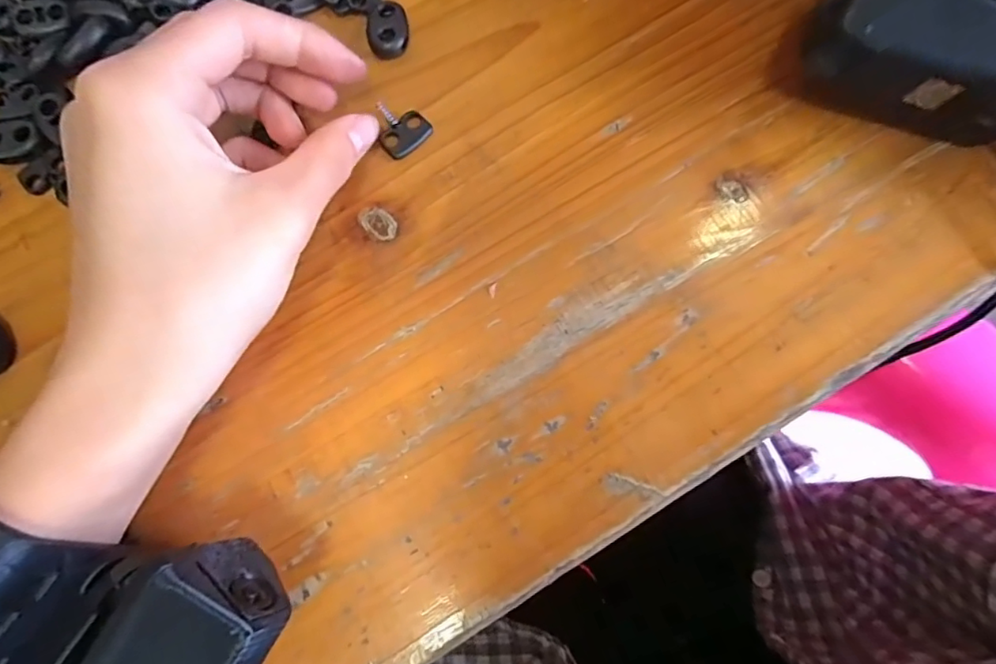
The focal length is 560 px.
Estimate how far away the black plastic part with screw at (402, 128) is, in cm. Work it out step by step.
Endpoints: (381, 131), (433, 131)
True span ≈ 1.8 cm
Span in pixels = 433 - 381 = 52 px
Depth = focal length * true span / span in pixels = 560 * 1.8 / 52 = 19.4 cm
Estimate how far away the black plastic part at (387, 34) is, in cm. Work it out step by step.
Endpoints: (387, 0), (387, 60)
True span ≈ 2.2 cm
Span in pixels = 60 - 0 = 60 px
Depth = focal length * true span / span in pixels = 560 * 2.2 / 60 = 20.5 cm
